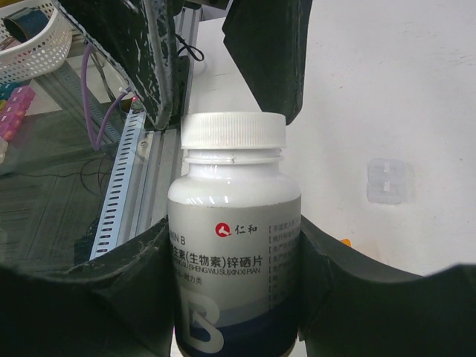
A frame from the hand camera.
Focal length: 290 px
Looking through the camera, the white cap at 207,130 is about 95 millimetres away.
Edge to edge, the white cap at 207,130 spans 12 millimetres.
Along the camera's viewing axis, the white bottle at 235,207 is 91 millimetres out.
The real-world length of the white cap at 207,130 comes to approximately 37 millimetres.
